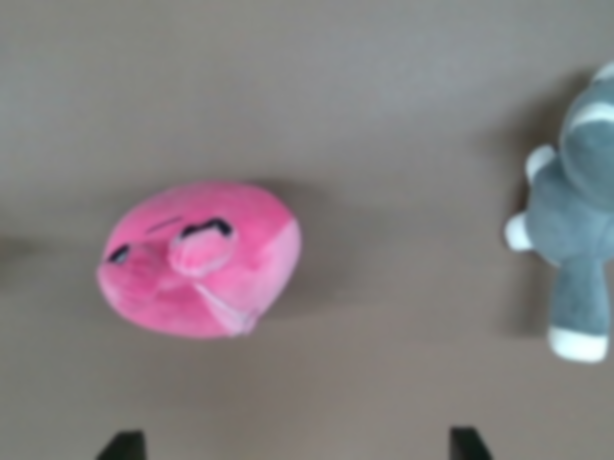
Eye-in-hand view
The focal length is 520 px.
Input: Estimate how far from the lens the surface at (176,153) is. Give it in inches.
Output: Seen from the camera, the surface at (176,153) lies at a depth of 21.9 in.
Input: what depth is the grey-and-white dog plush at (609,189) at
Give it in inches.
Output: Along the camera's viewing axis, the grey-and-white dog plush at (609,189) is 16.1 in out.
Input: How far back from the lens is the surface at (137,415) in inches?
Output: The camera's distance to the surface at (137,415) comes out to 24.7 in.
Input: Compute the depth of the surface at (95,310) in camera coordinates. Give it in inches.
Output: The distance between the lens and the surface at (95,310) is 23.6 in.
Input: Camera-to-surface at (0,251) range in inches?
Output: The surface at (0,251) is at a depth of 23.3 in.
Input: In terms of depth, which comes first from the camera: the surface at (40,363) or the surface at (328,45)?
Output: Of the surface at (40,363) and the surface at (328,45), the shallower in depth is the surface at (328,45).
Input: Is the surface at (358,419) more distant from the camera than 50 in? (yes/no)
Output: no
